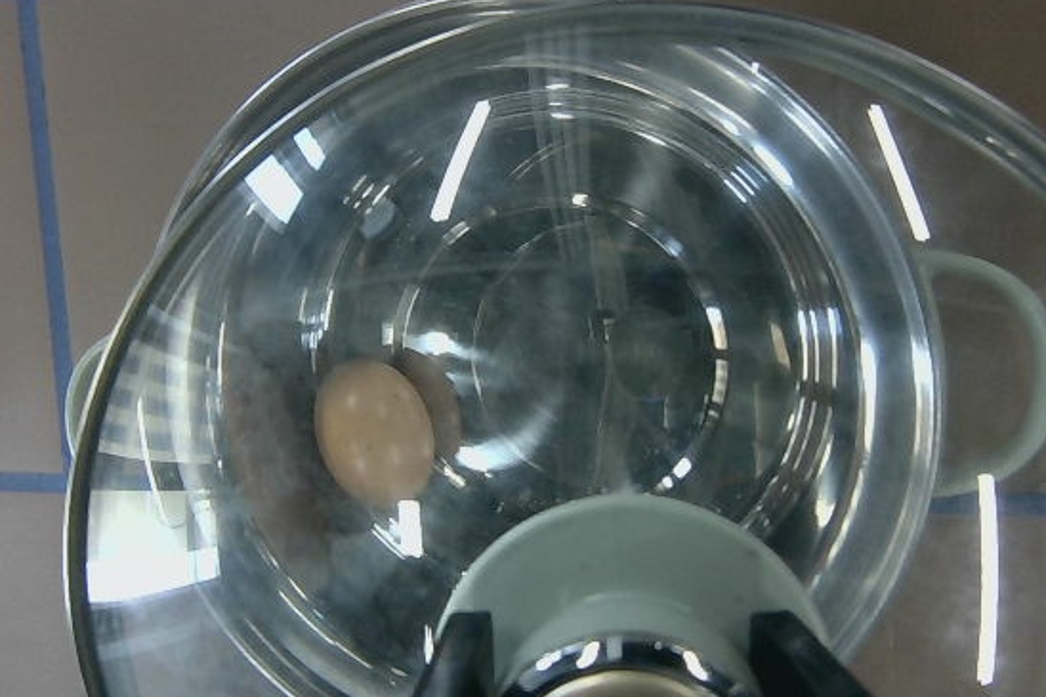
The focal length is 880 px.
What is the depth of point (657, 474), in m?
0.307
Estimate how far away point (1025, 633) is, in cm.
37.6
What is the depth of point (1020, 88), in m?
0.349
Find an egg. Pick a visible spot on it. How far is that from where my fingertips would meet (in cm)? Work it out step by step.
Where the fingertips would meet: pixel (621, 656), depth: about 16.0 cm
Egg: pixel (373, 421), depth: about 27.8 cm
Ahead = object depth - fingertip depth = 27.8 - 16.0 = 11.8 cm
Right of the fingertips: about -7.0 cm
Down from the fingertips: about -3.0 cm
Distance = sqrt(ahead^2 + right^2 + down^2) = sqrt(11.8^2 + (-7.0)^2 + (-3.0)^2) = 14.0 cm
